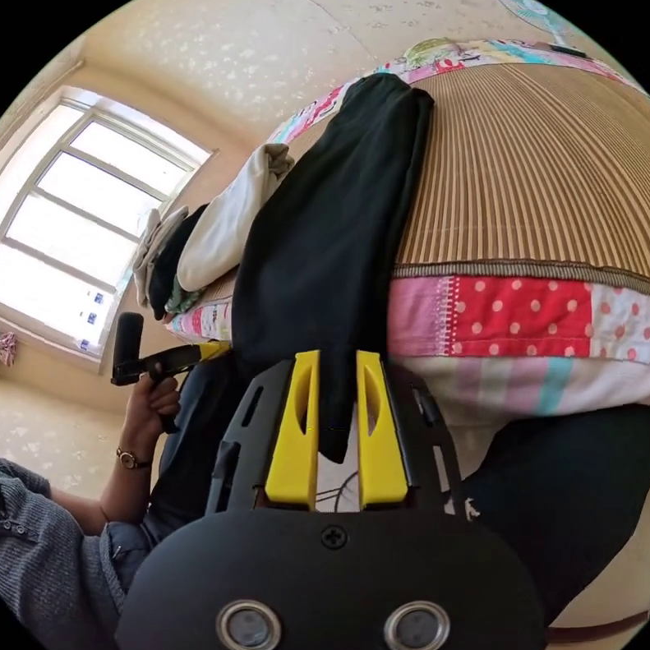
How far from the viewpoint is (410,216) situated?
22.2 cm

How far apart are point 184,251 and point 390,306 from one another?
56.4 cm

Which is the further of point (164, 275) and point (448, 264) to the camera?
point (164, 275)

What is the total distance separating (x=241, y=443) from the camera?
0.222ft

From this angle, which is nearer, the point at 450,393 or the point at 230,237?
the point at 450,393

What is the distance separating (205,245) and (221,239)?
0.086m

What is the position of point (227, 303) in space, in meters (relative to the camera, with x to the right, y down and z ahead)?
(-0.198, -0.047, 0.446)

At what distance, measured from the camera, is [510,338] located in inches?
5.27

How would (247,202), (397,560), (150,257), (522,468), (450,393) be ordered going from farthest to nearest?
1. (150,257)
2. (247,202)
3. (450,393)
4. (522,468)
5. (397,560)

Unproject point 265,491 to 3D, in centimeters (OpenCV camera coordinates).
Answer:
(-1.8, 4.7, 5.4)

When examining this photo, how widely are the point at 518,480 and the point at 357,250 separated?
0.246m

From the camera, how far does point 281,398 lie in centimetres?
8.6

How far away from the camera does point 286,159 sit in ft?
1.753

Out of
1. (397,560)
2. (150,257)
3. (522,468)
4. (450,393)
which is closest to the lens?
(397,560)

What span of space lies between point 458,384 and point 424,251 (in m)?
0.121

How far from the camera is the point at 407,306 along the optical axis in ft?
0.634

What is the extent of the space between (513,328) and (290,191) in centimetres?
37.8

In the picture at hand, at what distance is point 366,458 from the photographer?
63 millimetres

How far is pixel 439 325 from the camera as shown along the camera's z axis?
17.5 cm

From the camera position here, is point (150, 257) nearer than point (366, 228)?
No

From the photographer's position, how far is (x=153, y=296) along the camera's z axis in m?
0.611

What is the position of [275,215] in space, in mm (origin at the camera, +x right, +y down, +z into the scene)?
(-80, -179, 354)

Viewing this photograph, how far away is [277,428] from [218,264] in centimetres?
46.4
